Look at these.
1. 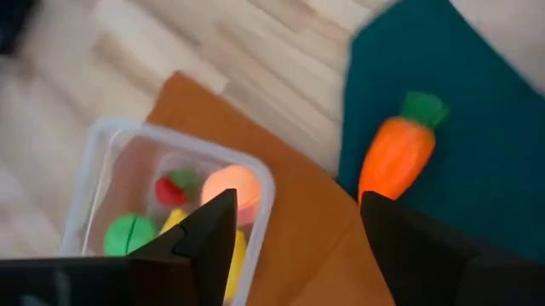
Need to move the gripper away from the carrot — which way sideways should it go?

left

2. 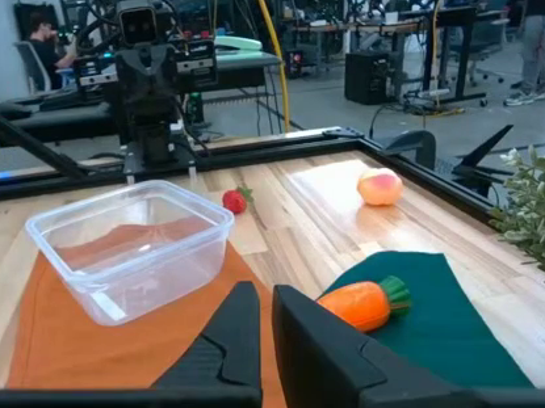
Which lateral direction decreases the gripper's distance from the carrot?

right

